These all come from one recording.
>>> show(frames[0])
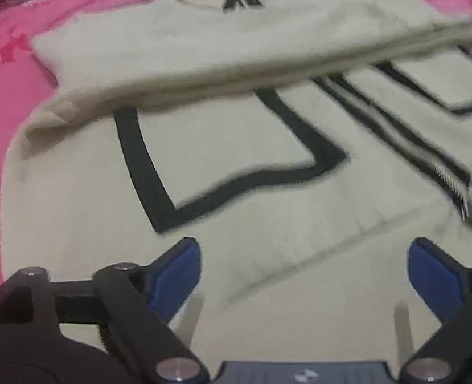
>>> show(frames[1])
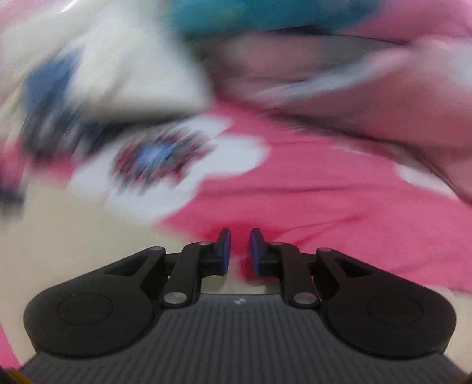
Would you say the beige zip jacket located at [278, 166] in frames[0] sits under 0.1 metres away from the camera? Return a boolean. false
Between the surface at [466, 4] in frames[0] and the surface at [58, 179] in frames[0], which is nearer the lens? the surface at [58, 179] in frames[0]
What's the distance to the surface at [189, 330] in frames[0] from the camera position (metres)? 0.157 metres
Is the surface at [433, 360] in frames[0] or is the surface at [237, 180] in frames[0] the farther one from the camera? the surface at [237, 180] in frames[0]
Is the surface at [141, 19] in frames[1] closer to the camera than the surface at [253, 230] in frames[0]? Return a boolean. false
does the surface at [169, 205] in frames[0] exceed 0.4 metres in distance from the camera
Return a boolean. false
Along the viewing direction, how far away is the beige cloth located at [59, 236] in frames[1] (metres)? 0.169 metres
